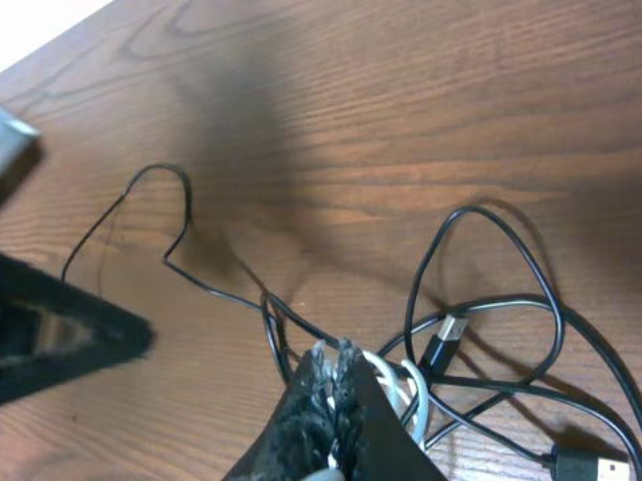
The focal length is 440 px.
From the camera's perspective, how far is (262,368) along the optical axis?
0.960 feet

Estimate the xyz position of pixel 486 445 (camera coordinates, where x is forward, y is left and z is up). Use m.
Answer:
(0.210, -0.081, -0.100)

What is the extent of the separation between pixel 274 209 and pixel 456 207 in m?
0.13

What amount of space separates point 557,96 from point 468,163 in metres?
0.06

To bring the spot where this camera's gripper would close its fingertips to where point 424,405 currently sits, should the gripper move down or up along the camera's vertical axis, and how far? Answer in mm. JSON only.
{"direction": "down", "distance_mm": 49}

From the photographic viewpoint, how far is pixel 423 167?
265mm

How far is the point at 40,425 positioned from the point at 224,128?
334mm

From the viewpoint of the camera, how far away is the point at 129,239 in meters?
0.41

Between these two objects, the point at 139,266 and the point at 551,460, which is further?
the point at 139,266

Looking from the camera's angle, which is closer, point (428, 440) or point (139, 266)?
point (428, 440)

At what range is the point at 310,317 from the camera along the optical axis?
28.2 centimetres

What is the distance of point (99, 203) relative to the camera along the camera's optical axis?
1.495 feet

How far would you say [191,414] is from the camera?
1.037 feet

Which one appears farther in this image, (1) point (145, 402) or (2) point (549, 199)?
(1) point (145, 402)

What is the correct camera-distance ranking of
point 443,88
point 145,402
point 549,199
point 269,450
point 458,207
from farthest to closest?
point 145,402
point 443,88
point 458,207
point 549,199
point 269,450

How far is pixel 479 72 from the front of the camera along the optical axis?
0.855ft

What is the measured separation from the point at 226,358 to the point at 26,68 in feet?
2.10

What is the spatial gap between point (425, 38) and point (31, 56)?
26.28 inches

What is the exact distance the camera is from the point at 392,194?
0.892 ft

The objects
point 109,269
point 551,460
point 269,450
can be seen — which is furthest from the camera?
point 109,269

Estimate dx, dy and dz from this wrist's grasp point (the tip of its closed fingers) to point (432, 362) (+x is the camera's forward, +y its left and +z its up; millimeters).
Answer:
(136, -59, -31)

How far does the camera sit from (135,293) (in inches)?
15.17

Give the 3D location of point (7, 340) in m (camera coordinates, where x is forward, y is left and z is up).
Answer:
(0.160, 0.117, -0.037)

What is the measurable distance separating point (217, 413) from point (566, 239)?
24.6cm

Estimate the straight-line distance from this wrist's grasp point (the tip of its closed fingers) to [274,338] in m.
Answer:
0.20

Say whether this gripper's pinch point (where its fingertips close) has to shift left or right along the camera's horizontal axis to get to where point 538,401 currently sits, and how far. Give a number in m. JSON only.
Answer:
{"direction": "right", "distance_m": 0.102}

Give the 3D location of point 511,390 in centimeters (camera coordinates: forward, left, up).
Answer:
(20.9, -9.2, -7.3)
